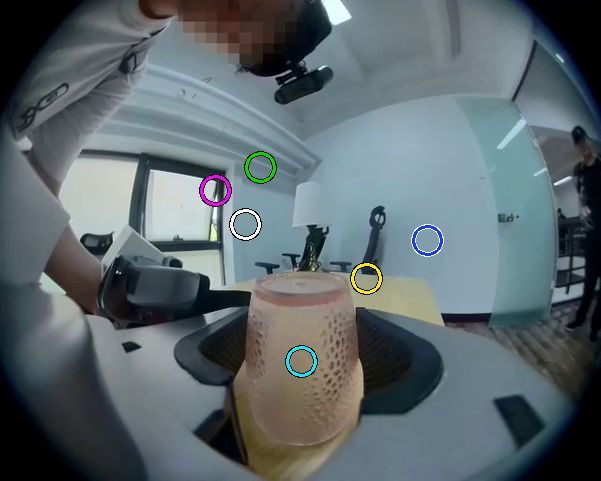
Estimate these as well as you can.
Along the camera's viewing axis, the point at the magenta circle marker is 5.0 ft out.
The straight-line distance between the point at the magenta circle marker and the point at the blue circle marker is 7.7 ft.
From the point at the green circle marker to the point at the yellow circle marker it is 5.6 ft.
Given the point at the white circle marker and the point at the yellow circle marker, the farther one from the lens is the point at the white circle marker.
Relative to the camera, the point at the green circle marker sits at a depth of 5.3 ft.
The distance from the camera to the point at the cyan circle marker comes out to 0.2 ft.
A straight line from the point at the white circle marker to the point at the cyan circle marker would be 5.0 ft long.
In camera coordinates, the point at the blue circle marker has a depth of 3.5 ft.
